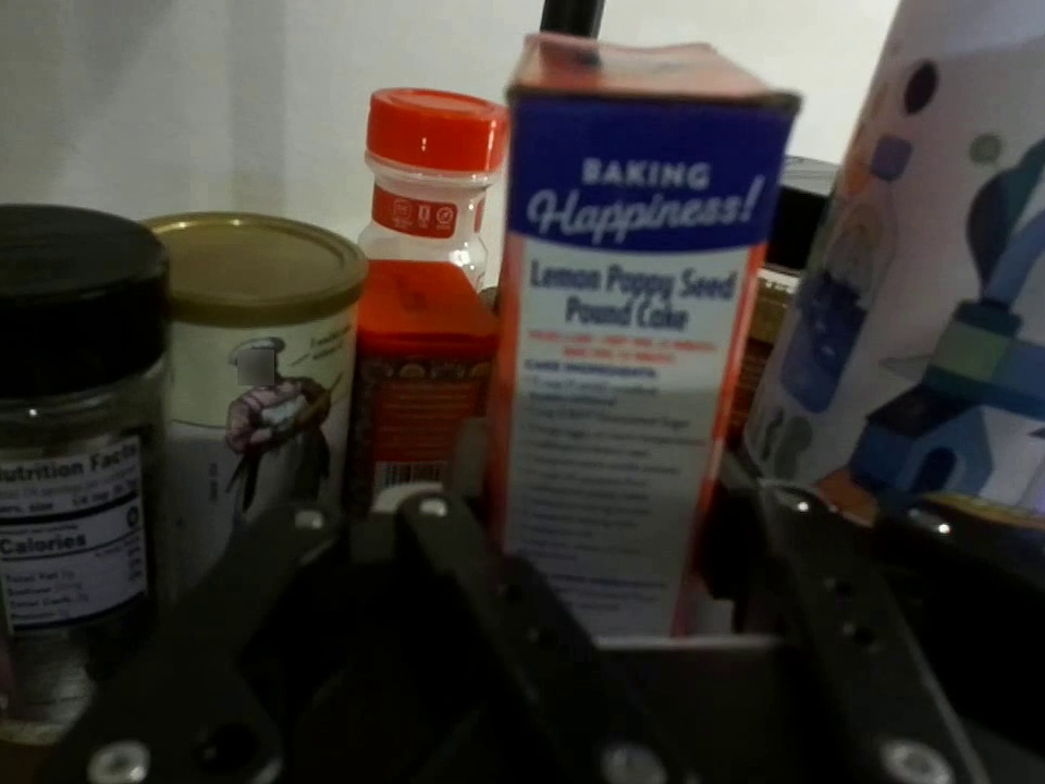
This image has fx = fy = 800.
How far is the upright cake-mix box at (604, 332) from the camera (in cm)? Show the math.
True size ≈ 3.6 cm
Edges: (499, 310), (738, 360)
Size in the image = √((738 - 499)² + (360 - 310)²) = 244 px
Depth = focal length × true size / size in the image = 800 × 3.6 / 244 = 11.8 cm
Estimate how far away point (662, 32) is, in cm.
73.4
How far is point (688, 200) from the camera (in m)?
0.105
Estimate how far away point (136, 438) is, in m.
0.167
